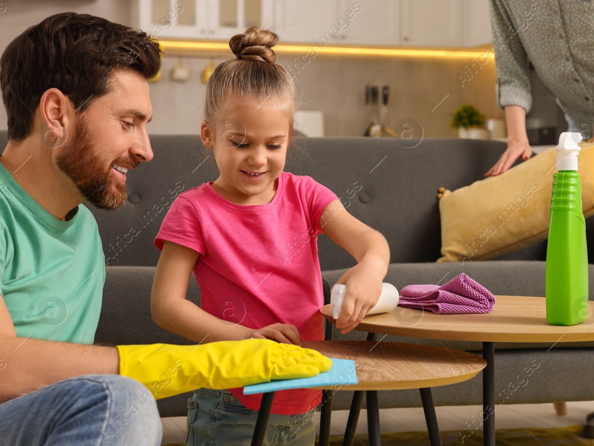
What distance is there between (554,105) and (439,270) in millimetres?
2337

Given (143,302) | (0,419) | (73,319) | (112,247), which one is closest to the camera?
(0,419)

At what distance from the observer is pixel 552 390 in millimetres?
1588

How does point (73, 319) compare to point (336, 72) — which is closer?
point (73, 319)

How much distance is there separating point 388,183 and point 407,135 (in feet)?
2.18

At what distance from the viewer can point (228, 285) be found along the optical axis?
1059 mm

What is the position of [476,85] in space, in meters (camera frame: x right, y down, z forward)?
(1.30, -0.99, 4.72)

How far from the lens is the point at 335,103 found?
449 centimetres

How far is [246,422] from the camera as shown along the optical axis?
3.33ft

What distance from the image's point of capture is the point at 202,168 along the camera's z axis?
6.64ft

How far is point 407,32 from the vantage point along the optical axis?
431 cm

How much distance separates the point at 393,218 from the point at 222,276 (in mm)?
1156

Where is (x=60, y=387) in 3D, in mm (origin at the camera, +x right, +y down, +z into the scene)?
(-240, 167, 678)

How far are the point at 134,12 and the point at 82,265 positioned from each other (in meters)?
3.44

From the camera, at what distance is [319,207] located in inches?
43.8

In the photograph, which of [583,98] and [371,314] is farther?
[583,98]

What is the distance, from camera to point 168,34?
395cm

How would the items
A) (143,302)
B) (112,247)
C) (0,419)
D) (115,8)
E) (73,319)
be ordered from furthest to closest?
(115,8)
(112,247)
(143,302)
(73,319)
(0,419)

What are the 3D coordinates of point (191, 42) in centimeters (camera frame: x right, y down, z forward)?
(-66, -112, 413)

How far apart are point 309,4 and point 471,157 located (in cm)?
225

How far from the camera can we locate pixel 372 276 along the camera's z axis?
3.10 feet

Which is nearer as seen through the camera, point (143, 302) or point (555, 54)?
point (143, 302)

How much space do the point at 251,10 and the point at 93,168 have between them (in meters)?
3.32
